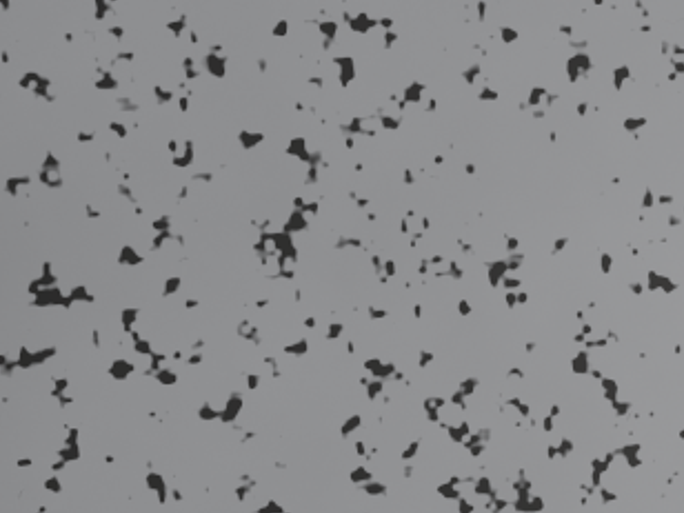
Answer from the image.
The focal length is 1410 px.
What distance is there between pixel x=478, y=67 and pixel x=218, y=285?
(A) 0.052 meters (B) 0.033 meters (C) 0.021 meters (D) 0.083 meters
(D)
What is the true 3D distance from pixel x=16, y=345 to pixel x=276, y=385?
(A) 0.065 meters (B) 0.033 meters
(A)
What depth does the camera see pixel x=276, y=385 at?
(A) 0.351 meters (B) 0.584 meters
(A)
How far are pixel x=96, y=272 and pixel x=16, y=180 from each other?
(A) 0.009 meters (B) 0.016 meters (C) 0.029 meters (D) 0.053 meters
(C)
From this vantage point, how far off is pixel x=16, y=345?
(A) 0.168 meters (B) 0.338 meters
(B)
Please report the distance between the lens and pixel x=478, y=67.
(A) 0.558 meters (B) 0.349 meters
(B)
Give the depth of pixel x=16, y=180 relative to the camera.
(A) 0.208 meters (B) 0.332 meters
(B)
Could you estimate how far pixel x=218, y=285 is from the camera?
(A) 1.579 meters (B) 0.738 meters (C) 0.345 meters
(C)
